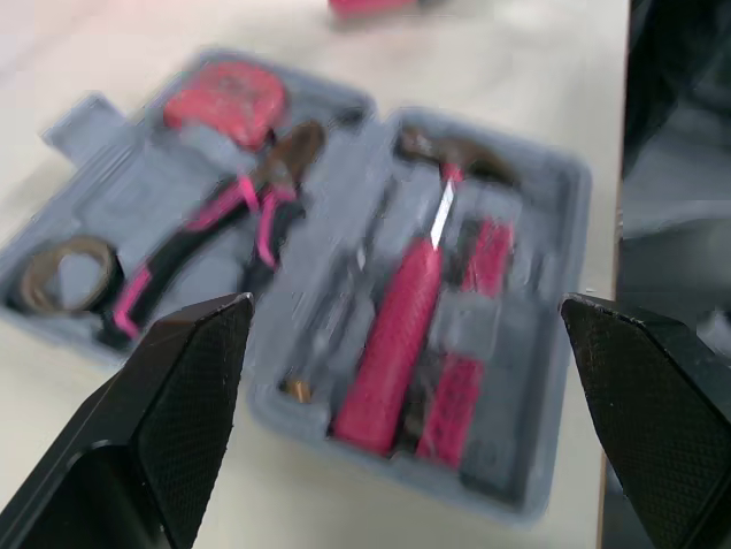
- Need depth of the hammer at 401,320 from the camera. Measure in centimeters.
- Approximately 19.8 cm.
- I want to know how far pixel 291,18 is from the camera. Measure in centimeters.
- The depth is 34.4 cm.
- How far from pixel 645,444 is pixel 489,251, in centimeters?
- roughly 15.6 cm
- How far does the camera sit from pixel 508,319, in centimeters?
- Somewhere near 21.1 cm.
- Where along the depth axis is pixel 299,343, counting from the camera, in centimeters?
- Somewhere near 19.2 cm.
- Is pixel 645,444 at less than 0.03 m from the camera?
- no
